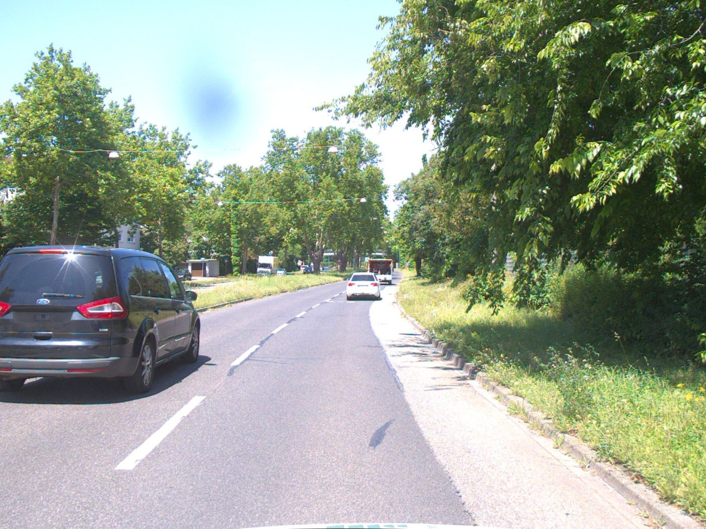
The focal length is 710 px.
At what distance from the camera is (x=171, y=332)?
32.4ft

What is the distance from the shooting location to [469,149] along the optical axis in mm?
10951

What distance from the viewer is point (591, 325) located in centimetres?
1455

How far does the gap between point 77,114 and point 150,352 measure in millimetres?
36205

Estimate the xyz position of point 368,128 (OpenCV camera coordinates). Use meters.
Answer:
(0.32, -2.61, 14.29)

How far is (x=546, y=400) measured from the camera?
7.59 meters

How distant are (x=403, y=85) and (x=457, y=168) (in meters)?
2.05

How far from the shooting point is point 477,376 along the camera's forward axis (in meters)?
10.1

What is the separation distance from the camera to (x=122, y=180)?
45.7 metres

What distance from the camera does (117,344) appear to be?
295 inches

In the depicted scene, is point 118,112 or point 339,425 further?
point 118,112

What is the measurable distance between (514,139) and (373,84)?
9.84ft

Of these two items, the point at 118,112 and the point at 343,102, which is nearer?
the point at 343,102

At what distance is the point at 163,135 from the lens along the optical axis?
62281mm

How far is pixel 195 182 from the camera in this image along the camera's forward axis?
216 ft

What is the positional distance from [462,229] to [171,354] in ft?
109

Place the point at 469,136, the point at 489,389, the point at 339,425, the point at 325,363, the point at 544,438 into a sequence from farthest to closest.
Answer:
the point at 325,363
the point at 469,136
the point at 489,389
the point at 339,425
the point at 544,438

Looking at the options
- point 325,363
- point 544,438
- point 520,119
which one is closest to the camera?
point 544,438

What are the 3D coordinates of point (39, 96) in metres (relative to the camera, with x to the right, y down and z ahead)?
(-18.12, -9.28, 40.99)

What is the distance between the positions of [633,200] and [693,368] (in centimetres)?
252

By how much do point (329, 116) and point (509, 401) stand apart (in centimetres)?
623

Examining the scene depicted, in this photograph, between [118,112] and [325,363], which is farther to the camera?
[118,112]

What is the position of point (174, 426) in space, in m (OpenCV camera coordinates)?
(-1.75, 1.51, 6.96)
